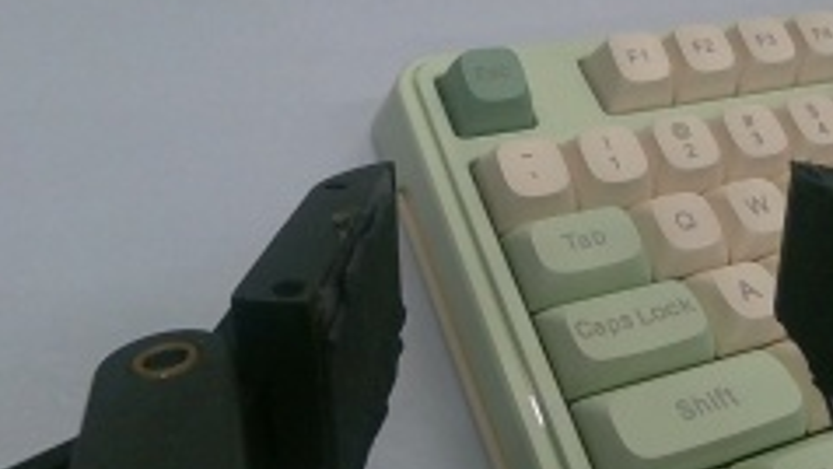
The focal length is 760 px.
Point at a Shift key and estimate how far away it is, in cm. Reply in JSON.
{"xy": [687, 421], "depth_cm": 13.0}
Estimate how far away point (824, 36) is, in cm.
20.1
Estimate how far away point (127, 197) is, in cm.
18.3
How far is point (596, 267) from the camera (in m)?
0.15
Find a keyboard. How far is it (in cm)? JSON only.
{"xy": [589, 152], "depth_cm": 16.3}
